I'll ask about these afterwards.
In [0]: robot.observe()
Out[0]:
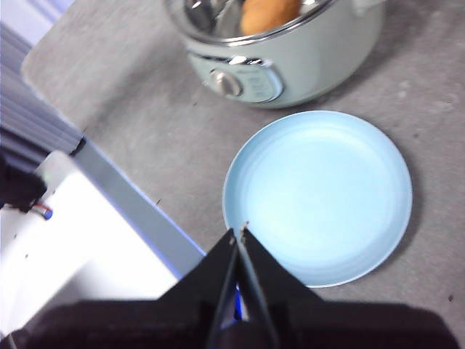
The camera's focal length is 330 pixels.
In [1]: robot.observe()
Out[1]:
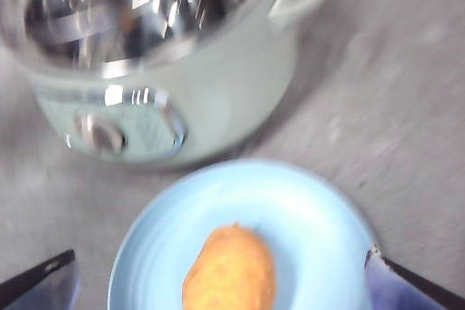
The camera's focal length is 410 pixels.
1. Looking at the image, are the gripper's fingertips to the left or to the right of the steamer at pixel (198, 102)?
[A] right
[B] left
[A]
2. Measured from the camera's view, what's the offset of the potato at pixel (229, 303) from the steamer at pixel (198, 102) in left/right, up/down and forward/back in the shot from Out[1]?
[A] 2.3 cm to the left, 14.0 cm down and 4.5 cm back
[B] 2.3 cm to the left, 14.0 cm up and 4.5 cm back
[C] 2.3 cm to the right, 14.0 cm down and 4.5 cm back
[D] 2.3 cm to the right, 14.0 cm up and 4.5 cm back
[C]
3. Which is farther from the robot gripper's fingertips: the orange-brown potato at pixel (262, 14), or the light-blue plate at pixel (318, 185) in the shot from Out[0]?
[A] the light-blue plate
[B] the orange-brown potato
[B]
